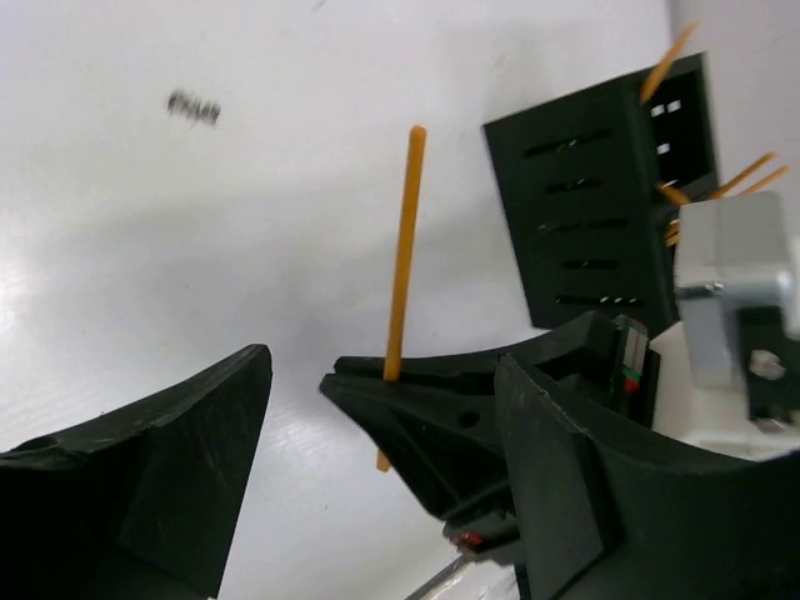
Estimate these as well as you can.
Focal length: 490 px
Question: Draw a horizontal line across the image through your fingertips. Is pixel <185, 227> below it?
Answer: nope

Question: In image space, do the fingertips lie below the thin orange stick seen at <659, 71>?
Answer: yep

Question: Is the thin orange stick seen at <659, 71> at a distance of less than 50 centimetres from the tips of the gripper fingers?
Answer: yep

